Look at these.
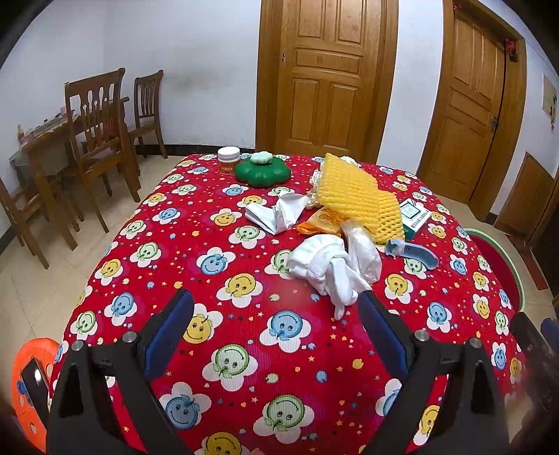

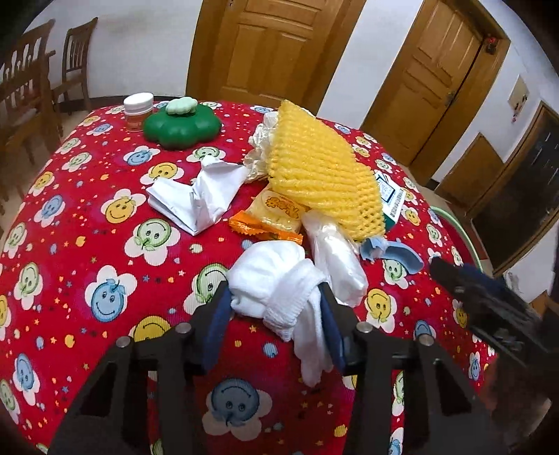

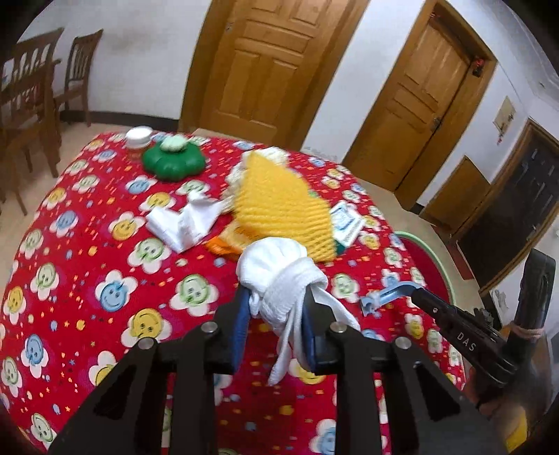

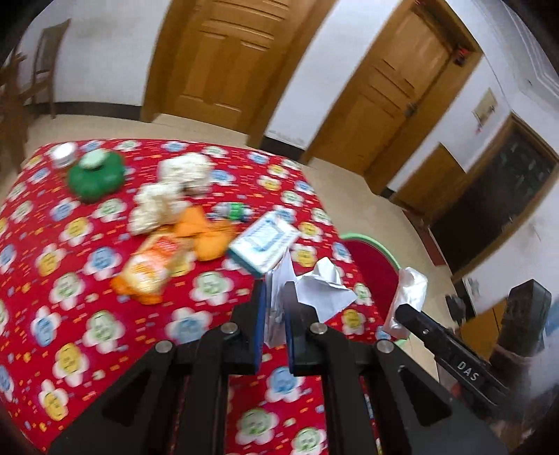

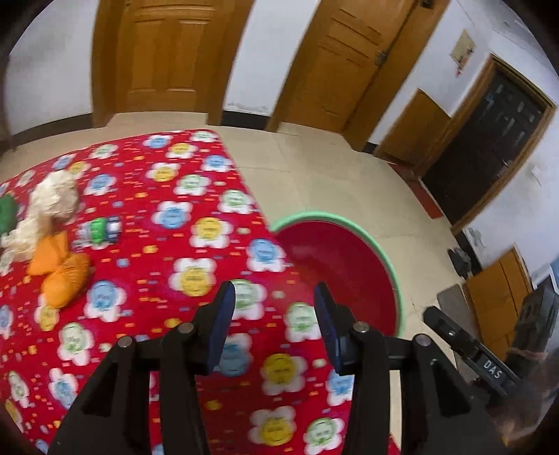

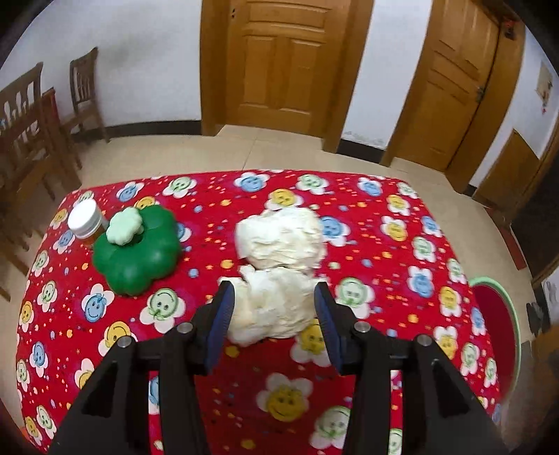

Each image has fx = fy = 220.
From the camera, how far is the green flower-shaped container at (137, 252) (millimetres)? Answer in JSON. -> {"result_mm": 151}
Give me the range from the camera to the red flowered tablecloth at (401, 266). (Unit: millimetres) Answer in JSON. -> {"result_mm": 196}
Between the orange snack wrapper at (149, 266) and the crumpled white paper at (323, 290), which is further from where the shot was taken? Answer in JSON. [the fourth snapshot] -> {"result": "orange snack wrapper"}
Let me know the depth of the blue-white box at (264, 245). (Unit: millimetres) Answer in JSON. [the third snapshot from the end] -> {"result_mm": 244}
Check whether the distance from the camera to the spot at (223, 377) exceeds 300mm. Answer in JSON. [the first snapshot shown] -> {"result": false}
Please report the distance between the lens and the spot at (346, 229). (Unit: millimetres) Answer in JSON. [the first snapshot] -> {"result_mm": 228}
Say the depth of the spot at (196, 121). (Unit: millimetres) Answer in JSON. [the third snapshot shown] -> {"result_mm": 1541}
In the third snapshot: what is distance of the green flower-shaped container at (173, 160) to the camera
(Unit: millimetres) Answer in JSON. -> {"result_mm": 251}
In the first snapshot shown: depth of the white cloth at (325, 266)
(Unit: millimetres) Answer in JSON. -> {"result_mm": 171}
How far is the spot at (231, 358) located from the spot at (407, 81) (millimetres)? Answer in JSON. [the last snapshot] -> {"result_mm": 1534}
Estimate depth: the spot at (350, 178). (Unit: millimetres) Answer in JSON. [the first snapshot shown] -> {"result_mm": 233}
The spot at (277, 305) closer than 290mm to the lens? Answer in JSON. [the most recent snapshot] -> {"result": true}
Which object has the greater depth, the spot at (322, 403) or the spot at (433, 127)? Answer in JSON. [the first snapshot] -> {"result": "spot at (433, 127)"}
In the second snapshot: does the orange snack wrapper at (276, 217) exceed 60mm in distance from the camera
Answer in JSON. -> {"result": true}
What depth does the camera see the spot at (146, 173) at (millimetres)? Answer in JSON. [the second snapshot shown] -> {"result_mm": 169}
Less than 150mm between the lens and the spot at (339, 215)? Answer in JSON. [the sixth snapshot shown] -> {"result": false}
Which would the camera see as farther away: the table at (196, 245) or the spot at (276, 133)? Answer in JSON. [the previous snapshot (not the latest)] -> {"result": "spot at (276, 133)"}
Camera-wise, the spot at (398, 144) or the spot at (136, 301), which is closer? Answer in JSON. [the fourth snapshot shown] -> {"result": "spot at (136, 301)"}
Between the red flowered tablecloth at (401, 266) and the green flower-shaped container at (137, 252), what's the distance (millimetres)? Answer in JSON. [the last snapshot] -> {"result_mm": 250}
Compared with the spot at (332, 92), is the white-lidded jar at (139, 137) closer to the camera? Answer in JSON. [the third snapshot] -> {"result": true}
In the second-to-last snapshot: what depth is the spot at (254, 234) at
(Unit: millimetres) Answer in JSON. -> {"result_mm": 220}
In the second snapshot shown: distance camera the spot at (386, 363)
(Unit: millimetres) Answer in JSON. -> {"result_mm": 55}
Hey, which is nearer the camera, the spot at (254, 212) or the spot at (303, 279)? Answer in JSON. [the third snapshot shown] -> {"result": "spot at (303, 279)"}
